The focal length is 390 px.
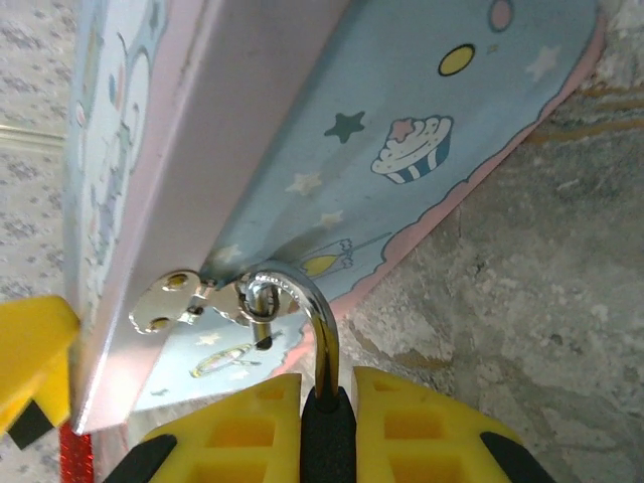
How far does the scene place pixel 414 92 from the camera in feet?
0.204

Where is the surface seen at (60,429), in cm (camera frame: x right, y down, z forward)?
(-35.3, 25.2, 52.3)

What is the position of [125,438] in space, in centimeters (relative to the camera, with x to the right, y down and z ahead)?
(-20.2, 20.1, 39.8)

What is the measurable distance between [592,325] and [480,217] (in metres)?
0.033

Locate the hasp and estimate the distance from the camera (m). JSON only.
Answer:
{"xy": [166, 307], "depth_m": 0.084}

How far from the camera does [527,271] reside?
3.41 inches

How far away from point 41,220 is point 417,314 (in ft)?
2.769

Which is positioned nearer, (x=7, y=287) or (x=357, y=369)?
(x=357, y=369)

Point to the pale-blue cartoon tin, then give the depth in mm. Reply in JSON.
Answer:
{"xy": [401, 101], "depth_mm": 63}

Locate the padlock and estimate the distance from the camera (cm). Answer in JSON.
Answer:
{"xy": [328, 443], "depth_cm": 7.0}

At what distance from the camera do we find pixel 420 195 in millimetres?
86

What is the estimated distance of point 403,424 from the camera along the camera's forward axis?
72 millimetres

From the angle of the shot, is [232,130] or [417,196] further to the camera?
[417,196]

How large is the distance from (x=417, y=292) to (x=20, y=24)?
679mm

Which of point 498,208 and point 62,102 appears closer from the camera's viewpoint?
point 498,208

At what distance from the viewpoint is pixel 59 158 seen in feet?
2.575

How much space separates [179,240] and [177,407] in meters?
0.243

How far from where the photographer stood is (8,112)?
0.698 metres

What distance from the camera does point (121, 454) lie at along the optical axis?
0.414 metres

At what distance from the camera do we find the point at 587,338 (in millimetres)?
77
